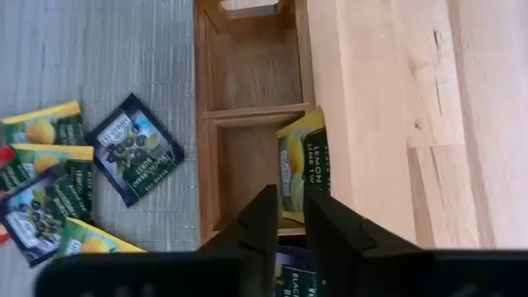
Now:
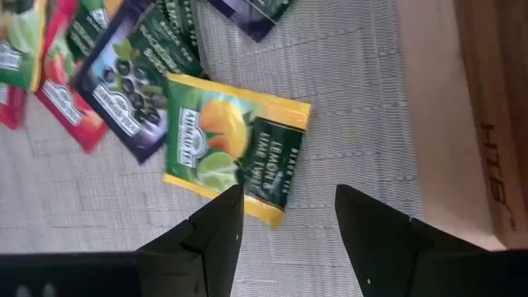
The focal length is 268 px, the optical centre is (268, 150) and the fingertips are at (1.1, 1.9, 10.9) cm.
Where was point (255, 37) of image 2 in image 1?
[127, 204]
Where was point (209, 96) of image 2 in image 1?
[91, 234]
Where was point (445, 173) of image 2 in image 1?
out of view
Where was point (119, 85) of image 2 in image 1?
[29, 215]
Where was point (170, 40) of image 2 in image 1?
[73, 196]
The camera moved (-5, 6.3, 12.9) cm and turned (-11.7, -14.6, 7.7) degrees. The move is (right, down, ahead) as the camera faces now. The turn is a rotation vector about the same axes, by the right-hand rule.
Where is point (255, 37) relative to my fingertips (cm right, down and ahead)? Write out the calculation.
Same point in image 1: (127, 204)
Lens distortion: small
Corrected for the turn = (127, 204) rotated by (11.7, 14.6, -7.7) degrees = (211, 158)
Disparity in y = 158 - 37 = 121 px
Pixels from centre = 158 - 150 = 8 px
Depth = (focal length · move down - pixels from centre · move ahead) / disparity = (268 · 6.3 - 8 · 12.9) / 121 = (1688.4 - 103.2) / 121 = 1585.2 / 121 = 13.1 cm
Right of the camera = (x - centre x) · depth / focal length = (255 - 268) · 13.1 / 268 = -0.6 cm
Down from the camera = (y - centre y) · depth / focal length = (37 - 150) · 13.1 / 268 = -5.5 cm
Offset = (right, down, depth) - fingertips = (-0.6, -5.5, 13.1) - (1.1, 1.9, 10.9) = (-1.7, -7.4, 2.2) cm
If I closed now, would that point be between the fingertips? no
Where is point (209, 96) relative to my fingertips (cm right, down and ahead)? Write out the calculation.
Same point in image 1: (91, 234)
Lens distortion: small
Corrected for the turn = (91, 234) rotated by (11.7, 14.6, -7.7) degrees = (189, 186)
Disparity in y = 186 - 96 = 90 px
Pixels from centre = 186 - 150 = 36 px
Depth = (focal length · move down - pixels from centre · move ahead) / disparity = (268 · 6.3 - 36 · 12.9) / 90 = (1688.4 - 464.4) / 90 = 1224 / 90 = 13.6 cm
Right of the camera = (x - centre x) · depth / focal length = (209 - 268) · 13.6 / 268 = -3.0 cm
Down from the camera = (y - centre y) · depth / focal length = (96 - 150) · 13.6 / 268 = -2.7 cm
Offset = (right, down, depth) - fingertips = (-3.0, -2.7, 13.6) - (1.1, 1.9, 10.9) = (-4.1, -4.6, 2.7) cm
If I closed now, would that point be between the fingertips? no
